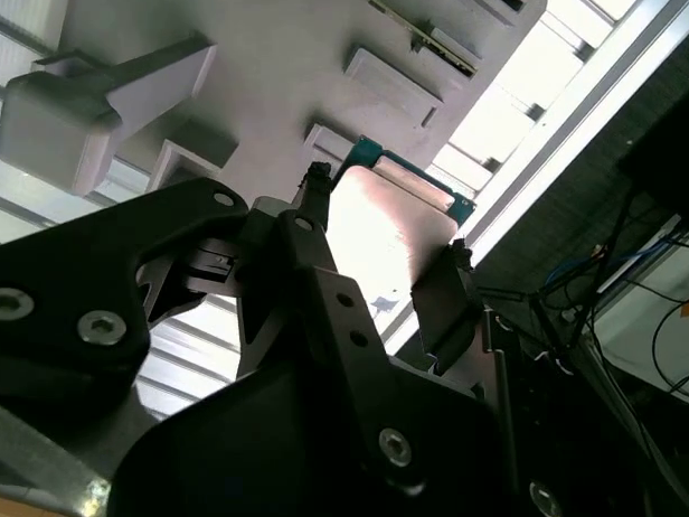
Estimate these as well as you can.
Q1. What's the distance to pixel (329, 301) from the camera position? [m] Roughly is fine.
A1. 0.08 m

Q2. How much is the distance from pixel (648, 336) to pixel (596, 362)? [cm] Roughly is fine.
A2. 29 cm

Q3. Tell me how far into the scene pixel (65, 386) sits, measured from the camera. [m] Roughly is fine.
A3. 0.06 m

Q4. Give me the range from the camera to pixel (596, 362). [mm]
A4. 1110 mm

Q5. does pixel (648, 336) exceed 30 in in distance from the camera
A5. Yes

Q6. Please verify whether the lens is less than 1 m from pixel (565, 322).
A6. No

